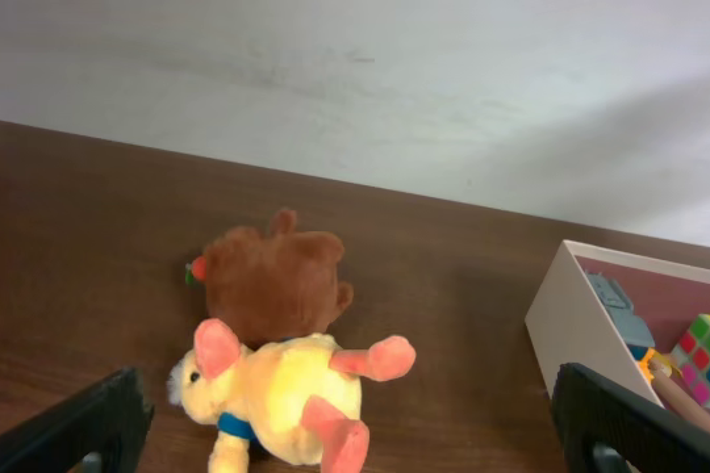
> Trimming the image from the bottom edge upward, which of the yellow plush @ (279,394) or the brown plush @ (279,297) stays visible longer?
the brown plush
> From the camera's view, which way, left or right, would the gripper need to slide to meet the brown plush @ (279,297)?
left
> From the camera's view, is it false that the brown plush @ (279,297) is to the left of the gripper?
no
